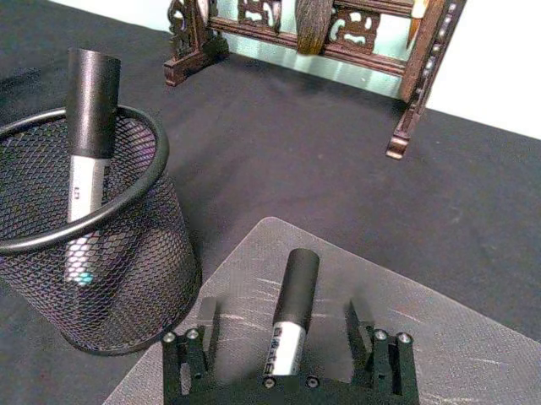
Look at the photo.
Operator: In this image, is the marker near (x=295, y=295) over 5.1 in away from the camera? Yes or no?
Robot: yes
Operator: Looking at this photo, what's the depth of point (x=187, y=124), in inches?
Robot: 12.6 in
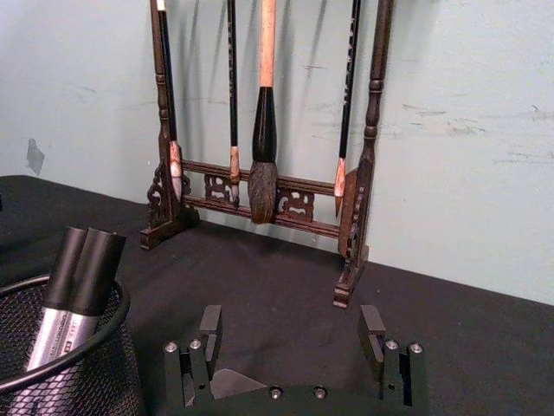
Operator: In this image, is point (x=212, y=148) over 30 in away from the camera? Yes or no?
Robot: no
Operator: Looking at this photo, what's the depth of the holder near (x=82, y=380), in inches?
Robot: 6.0 in
